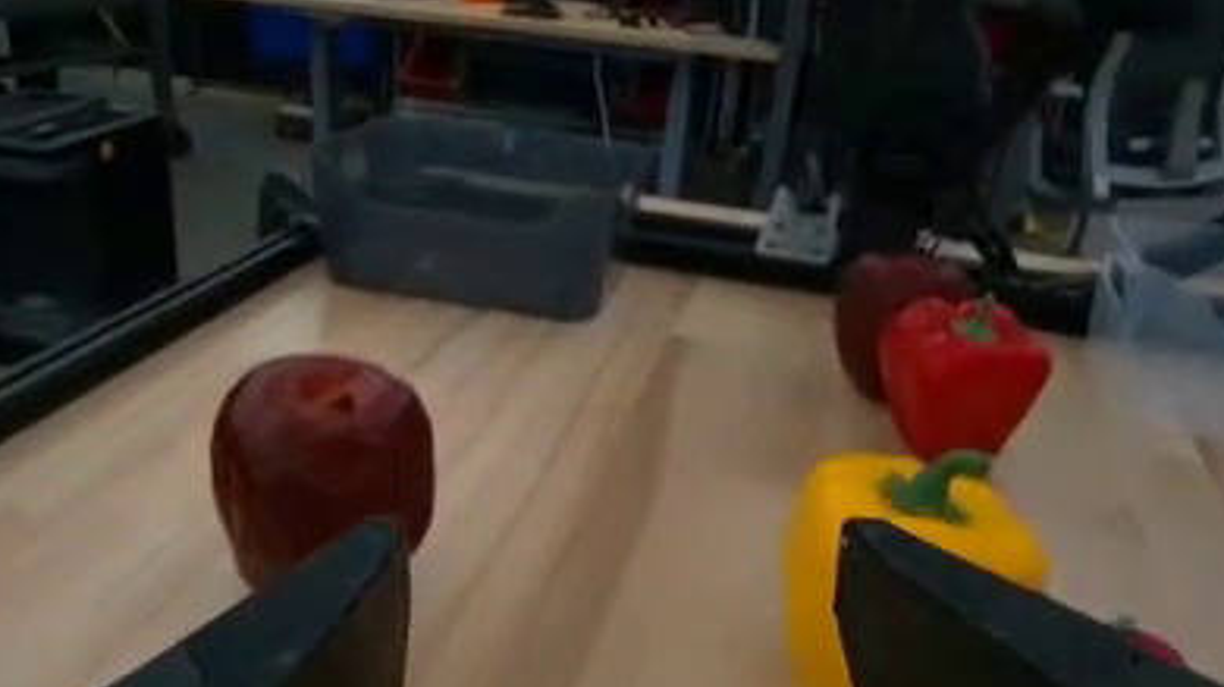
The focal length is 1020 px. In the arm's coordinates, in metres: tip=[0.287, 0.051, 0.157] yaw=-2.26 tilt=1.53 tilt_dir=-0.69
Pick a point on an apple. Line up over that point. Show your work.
Apple: pixel (321, 428)
Going straight down, the gripper lands: below the picture
Gap right in the picture: about -0.073 m
Gap up in the picture: about 0.187 m
Picture right, in the arm's axes = (cos(yaw), sin(yaw)) = (cos(-2.26), sin(-2.26)) = (-0.636, -0.772)
Picture up, in the arm's axes = (-sin(yaw), cos(yaw)) = (0.772, -0.636)
Move = gap right * picture right + gap up * picture up = -0.073 * (-0.636, -0.772) + 0.187 * (0.772, -0.636) = (0.191, -0.063) m
New position = tip + move = (0.287, 0.051) + (0.191, -0.063) = (0.478, -0.012) m
Distance to move = sqrt(0.191^2 + (-0.063)^2) = 0.201 m
Already lined up (within 0.02 m)? 0.201 >= 0.02, so no
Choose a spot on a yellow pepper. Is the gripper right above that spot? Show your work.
Yellow pepper: pixel (933, 497)
Going straight down, the gripper lands: below the picture
Gap right in the picture: about 0.111 m
Gap up in the picture: about 0.173 m
Picture right, in the arm's axes = (cos(yaw), sin(yaw)) = (cos(-2.26), sin(-2.26)) = (-0.636, -0.772)
Picture up, in the arm's axes = (-sin(yaw), cos(yaw)) = (0.772, -0.636)
Move = gap right * picture right + gap up * picture up = 0.111 * (-0.636, -0.772) + 0.173 * (0.772, -0.636) = (0.063, -0.196) m
New position = tip + move = (0.287, 0.051) + (0.063, -0.196) = (0.350, -0.145) m
Distance to move = sqrt(0.063^2 + (-0.196)^2) = 0.206 m
Lined up (within 0.02 m)? 0.206 >= 0.02, so no
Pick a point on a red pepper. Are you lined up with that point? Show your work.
Red pepper: pixel (961, 352)
Going straight down, the gripper lands: below the picture
Gap right in the picture: about 0.177 m
Gap up in the picture: about 0.320 m
Picture right, in the arm's axes = (cos(yaw), sin(yaw)) = (cos(-2.26), sin(-2.26)) = (-0.636, -0.772)
Picture up, in the arm's axes = (-sin(yaw), cos(yaw)) = (0.772, -0.636)
Move = gap right * picture right + gap up * picture up = 0.177 * (-0.636, -0.772) + 0.320 * (0.772, -0.636) = (0.134, -0.340) m
New position = tip + move = (0.287, 0.051) + (0.134, -0.340) = (0.421, -0.289) m
Distance to move = sqrt(0.134^2 + (-0.340)^2) = 0.365 m
Lined up (within 0.02 m)? 0.365 >= 0.02, so no
